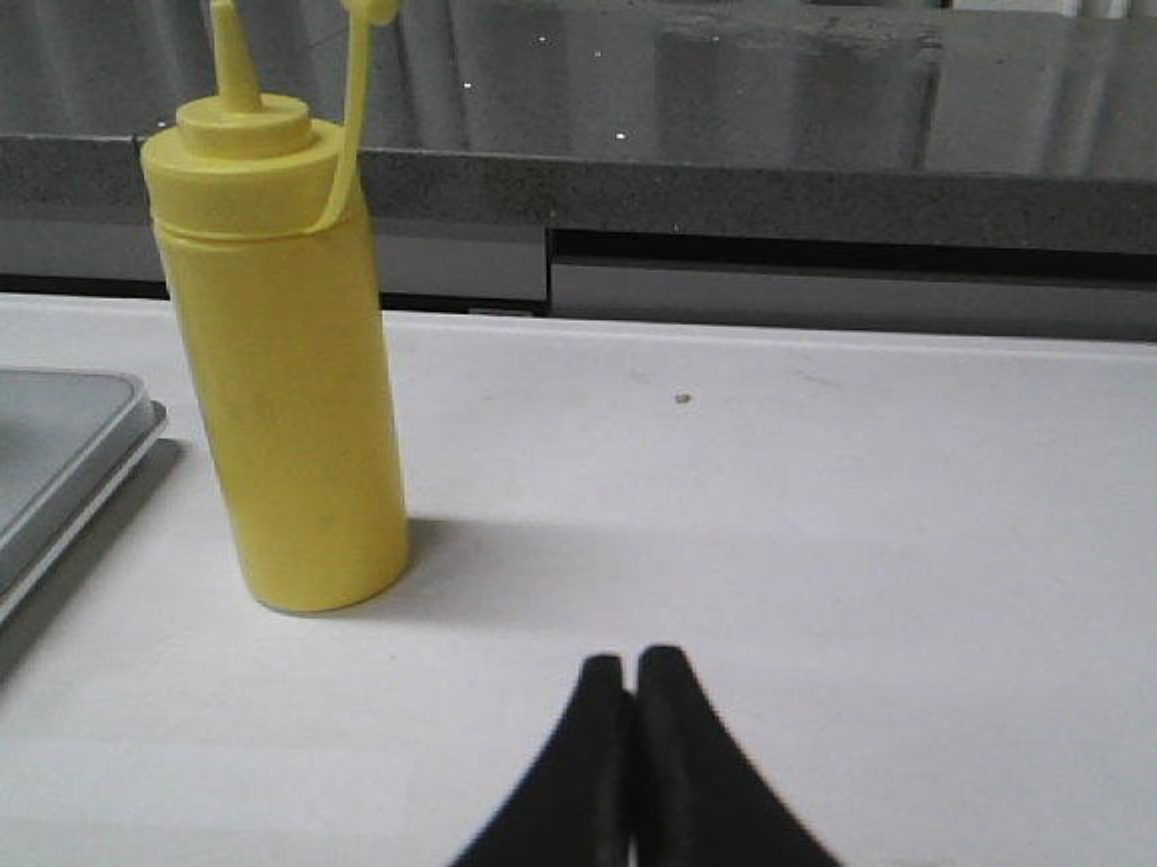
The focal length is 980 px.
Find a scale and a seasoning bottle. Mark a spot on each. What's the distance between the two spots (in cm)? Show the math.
Scale: at (61, 473), depth ≈ 37.3 cm
Seasoning bottle: at (285, 361), depth ≈ 30.4 cm
Difference in the image plane ≈ 11.3 cm
Depth difference = 37.3 - 30.4 = 6.9 cm
Straight-line distance = √(difference in the image plane² + depth difference²) = √(11.3² + 6.9²) = 13.2 cm
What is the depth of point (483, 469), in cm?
44.8
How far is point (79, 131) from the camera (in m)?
0.56
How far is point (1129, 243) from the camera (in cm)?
52.9
